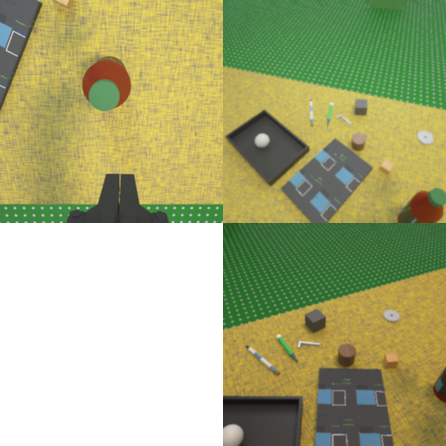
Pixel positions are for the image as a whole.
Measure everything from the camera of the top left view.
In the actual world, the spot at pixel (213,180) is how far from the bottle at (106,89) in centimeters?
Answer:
around 37.8 cm
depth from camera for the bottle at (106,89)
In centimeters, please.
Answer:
around 20.9 cm
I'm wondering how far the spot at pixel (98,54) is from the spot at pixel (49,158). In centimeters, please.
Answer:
around 23.3 cm
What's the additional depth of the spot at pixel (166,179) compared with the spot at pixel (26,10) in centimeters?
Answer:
around 10.4 cm
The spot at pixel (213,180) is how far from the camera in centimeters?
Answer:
around 45.7 cm
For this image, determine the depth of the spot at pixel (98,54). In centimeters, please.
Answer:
around 38.6 cm
